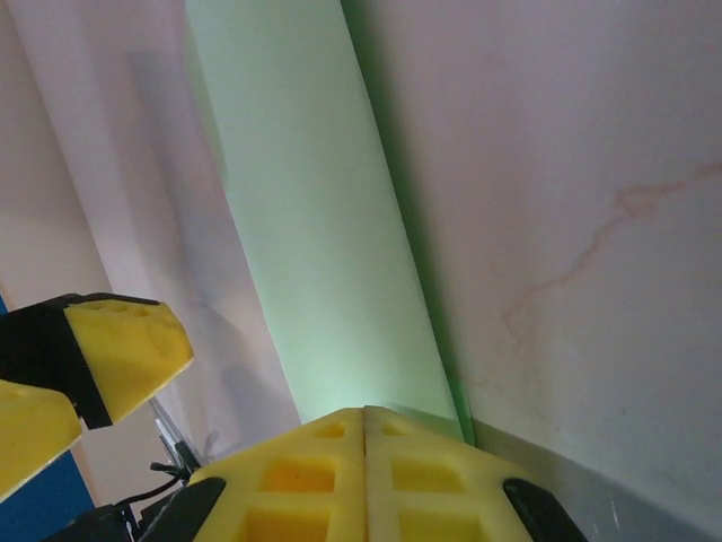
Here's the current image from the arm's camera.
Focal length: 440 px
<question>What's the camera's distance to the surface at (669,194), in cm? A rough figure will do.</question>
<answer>5 cm</answer>
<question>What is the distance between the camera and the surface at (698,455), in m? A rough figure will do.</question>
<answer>0.06 m</answer>
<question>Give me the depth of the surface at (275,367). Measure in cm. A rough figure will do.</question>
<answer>18 cm</answer>
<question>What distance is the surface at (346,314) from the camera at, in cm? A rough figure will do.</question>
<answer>12 cm</answer>
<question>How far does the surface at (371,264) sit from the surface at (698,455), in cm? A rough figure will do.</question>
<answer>6 cm</answer>
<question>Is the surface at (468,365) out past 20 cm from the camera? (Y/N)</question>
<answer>N</answer>
